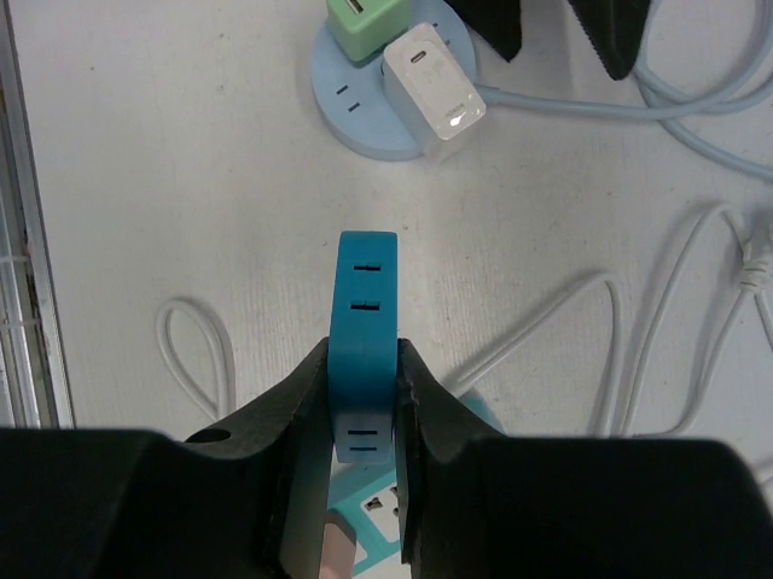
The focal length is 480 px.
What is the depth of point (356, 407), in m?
0.119
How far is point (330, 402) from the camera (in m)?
0.104
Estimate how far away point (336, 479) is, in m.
0.315
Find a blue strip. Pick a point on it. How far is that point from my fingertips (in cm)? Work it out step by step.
Where the fingertips would meet: at (366, 349), depth ≈ 14.9 cm
Blue strip: at (364, 320), depth ≈ 11.9 cm
Forward = object depth − fingertip depth = 11.9 − 14.9 = -3.0 cm
Right of the fingertips ≈ 0.1 cm
Down from the fingertips ≈ -1.1 cm
Straight-line distance = √(forward² + right² + down²) = √((-3.0)² + 0.1² + (-1.1)²) = 3.2 cm
